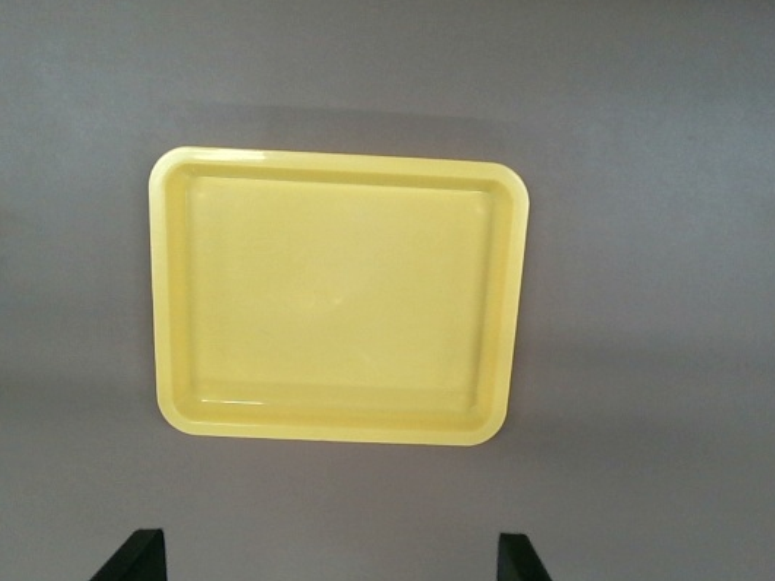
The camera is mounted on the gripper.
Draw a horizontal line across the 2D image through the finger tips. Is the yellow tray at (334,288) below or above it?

Above.

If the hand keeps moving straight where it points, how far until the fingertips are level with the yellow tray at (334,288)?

38.6 cm.

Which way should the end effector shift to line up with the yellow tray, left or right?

Left.

